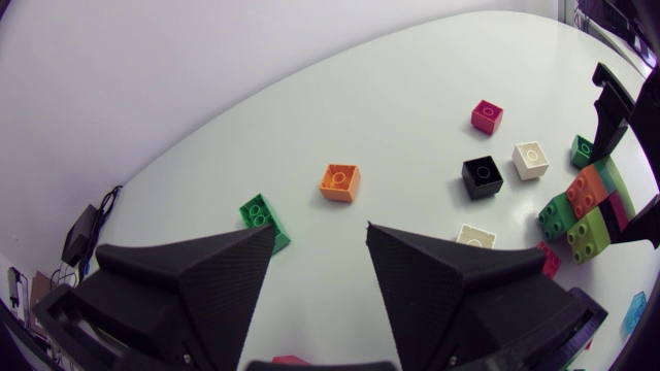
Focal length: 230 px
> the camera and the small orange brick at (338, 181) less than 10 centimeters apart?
no
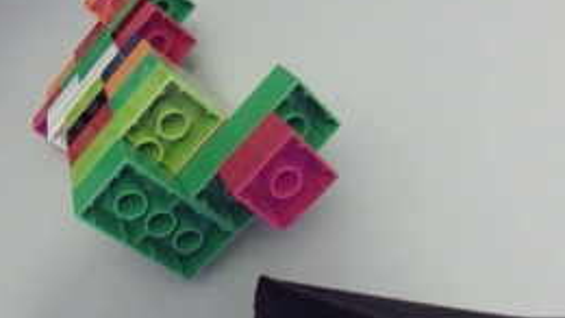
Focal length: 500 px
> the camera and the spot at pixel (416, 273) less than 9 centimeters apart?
no
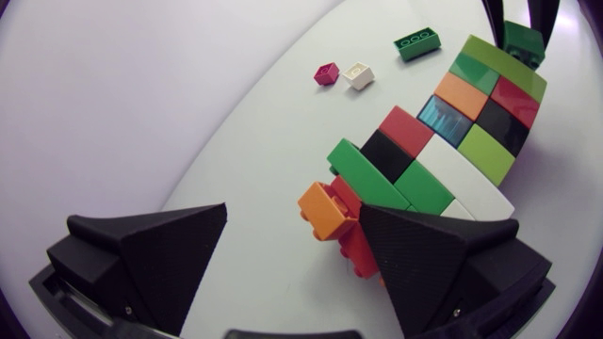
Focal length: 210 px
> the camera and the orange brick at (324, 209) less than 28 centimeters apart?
yes
